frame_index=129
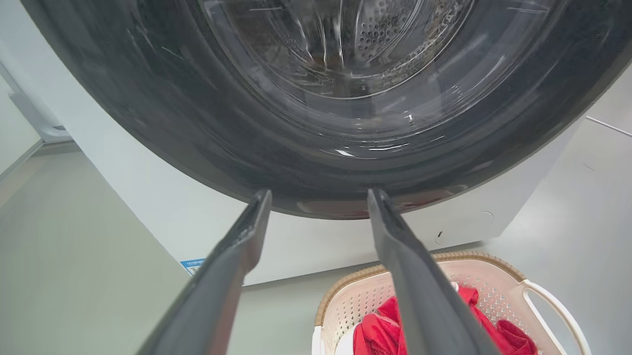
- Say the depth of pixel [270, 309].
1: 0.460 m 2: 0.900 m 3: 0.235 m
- 1
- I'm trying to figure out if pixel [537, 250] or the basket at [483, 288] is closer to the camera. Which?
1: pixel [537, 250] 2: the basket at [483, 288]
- 2
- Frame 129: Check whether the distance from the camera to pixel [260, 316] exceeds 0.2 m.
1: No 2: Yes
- 2
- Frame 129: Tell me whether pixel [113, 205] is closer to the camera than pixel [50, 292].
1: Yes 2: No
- 2
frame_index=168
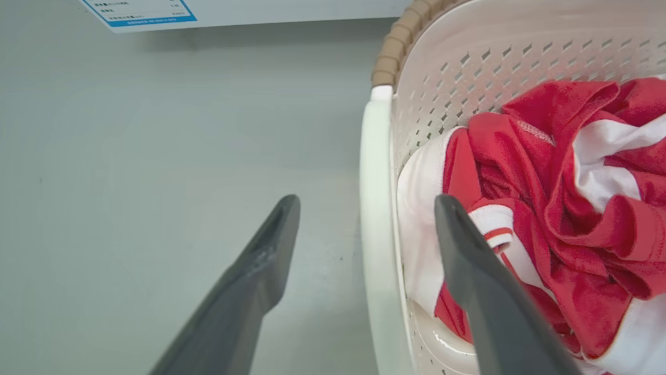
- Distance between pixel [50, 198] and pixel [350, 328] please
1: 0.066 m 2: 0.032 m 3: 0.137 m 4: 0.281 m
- 4
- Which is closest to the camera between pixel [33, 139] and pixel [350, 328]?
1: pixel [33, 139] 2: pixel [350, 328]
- 2
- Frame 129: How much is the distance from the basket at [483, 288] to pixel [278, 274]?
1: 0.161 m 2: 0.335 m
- 2
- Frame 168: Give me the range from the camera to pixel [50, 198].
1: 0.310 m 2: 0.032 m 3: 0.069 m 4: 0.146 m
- 1
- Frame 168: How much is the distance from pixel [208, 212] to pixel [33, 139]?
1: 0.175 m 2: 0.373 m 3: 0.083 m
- 1
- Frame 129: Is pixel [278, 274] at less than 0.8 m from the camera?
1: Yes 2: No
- 1
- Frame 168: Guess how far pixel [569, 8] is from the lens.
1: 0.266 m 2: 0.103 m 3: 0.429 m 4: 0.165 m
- 4
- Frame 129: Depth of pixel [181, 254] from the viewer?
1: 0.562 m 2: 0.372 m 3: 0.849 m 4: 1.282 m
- 2
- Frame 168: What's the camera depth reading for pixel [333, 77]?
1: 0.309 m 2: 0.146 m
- 1
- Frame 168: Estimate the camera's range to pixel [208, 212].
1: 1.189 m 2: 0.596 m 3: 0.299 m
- 3
